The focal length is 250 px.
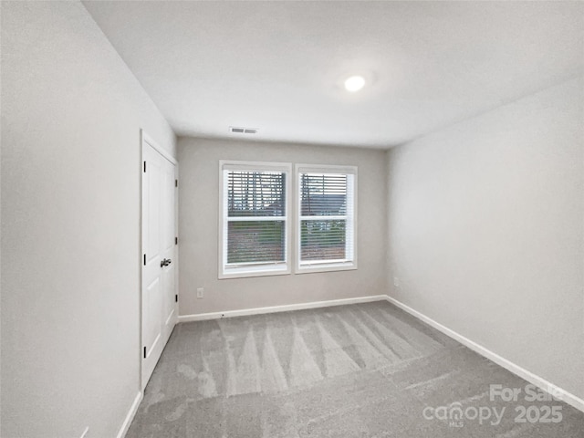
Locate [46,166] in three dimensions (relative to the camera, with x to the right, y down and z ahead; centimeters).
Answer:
(-96, -21, 97)

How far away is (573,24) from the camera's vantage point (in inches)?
51.6

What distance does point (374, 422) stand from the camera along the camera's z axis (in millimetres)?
1730

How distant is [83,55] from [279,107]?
1.48m

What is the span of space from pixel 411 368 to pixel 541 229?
1632 mm

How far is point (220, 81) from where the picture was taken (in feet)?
6.24

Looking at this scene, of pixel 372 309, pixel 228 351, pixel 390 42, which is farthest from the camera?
pixel 372 309

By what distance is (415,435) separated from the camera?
1626 mm

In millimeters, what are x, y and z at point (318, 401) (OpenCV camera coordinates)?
(201, 1408, 1923)

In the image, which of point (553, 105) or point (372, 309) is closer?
point (553, 105)

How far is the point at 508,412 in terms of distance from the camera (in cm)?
181

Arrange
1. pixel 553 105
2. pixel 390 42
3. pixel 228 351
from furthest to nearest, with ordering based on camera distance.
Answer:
pixel 228 351, pixel 553 105, pixel 390 42

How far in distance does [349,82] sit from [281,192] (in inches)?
78.7

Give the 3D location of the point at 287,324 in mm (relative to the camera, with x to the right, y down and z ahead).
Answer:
(-53, 1366, 3223)

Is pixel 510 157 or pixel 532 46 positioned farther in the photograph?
pixel 510 157

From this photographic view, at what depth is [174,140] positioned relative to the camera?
3.13 meters

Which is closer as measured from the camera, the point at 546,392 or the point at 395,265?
the point at 546,392

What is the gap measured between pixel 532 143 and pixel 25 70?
10.6 feet

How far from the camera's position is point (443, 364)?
93.0 inches

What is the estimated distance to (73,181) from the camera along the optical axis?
1.14m

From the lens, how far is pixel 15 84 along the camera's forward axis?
2.74 feet

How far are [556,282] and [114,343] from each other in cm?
322

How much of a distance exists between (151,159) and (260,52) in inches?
53.2
